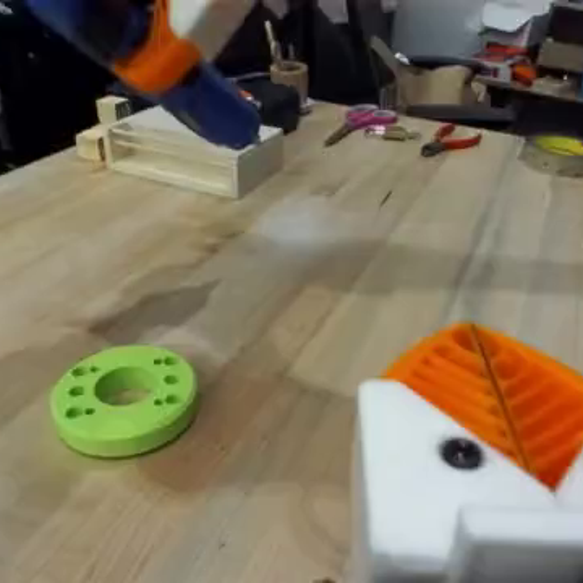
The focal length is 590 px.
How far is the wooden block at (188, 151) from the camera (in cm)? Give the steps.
Real size ≈ 21.0 cm
Endpoints: (106, 137), (280, 167)
Apparent size = √((280 - 106)² + (167 - 137)²) = 177 px
Distance = focal length · real size / apparent size = 590 · 21.0 / 177 = 70.0 cm
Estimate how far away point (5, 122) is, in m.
2.341
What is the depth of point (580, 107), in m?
2.261
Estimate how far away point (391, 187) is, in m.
0.727
